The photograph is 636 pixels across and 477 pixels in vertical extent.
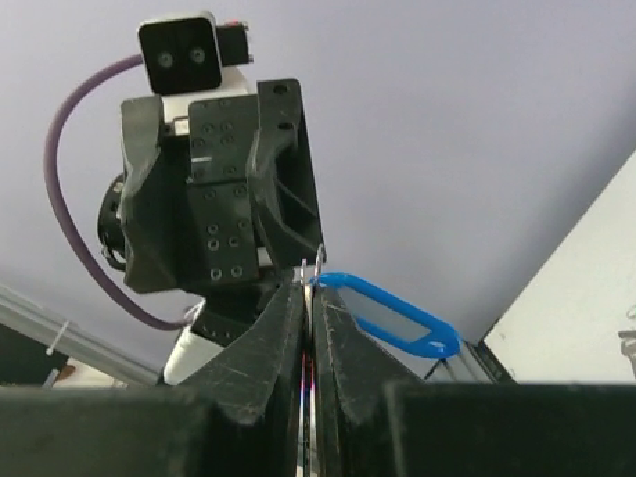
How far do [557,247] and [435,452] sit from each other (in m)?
0.850

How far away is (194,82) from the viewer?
0.310 meters

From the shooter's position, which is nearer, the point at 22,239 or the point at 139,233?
the point at 139,233

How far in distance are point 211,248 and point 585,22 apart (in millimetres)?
699

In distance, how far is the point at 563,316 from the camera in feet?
2.363

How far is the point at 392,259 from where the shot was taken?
830 mm

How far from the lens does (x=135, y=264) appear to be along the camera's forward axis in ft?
0.747

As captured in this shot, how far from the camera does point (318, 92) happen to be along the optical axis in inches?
28.83

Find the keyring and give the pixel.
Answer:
[381,315]

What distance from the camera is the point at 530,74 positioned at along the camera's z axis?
2.474 ft

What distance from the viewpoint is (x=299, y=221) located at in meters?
0.258

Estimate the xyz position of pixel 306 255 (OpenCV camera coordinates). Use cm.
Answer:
(-0.5, 0.7, 23.9)

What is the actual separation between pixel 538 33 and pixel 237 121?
60.6cm

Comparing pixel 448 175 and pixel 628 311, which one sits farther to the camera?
pixel 448 175

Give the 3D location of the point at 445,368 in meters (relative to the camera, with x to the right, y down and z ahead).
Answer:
(0.205, 0.208, 0.881)

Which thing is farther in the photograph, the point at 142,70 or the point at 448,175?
the point at 448,175

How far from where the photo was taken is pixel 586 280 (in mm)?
717

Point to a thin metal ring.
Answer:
[312,268]

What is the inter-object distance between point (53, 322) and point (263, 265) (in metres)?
0.629
